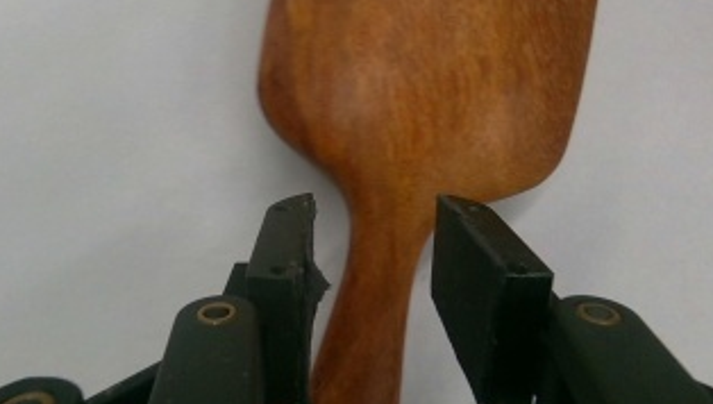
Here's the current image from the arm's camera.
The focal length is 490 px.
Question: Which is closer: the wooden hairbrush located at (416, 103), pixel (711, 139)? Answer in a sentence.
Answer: In this photo, of the wooden hairbrush located at (416, 103) and pixel (711, 139), the one closer to the camera is the wooden hairbrush located at (416, 103).

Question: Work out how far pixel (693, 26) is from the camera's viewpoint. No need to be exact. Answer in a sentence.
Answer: From the viewpoint of this photo, pixel (693, 26) is 19 cm away.

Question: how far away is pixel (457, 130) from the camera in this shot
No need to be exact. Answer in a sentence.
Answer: In camera coordinates, pixel (457, 130) has a depth of 11 cm.

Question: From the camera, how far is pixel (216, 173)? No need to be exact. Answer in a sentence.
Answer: The z-distance from the camera to pixel (216, 173) is 15 cm.

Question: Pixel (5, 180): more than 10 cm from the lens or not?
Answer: yep

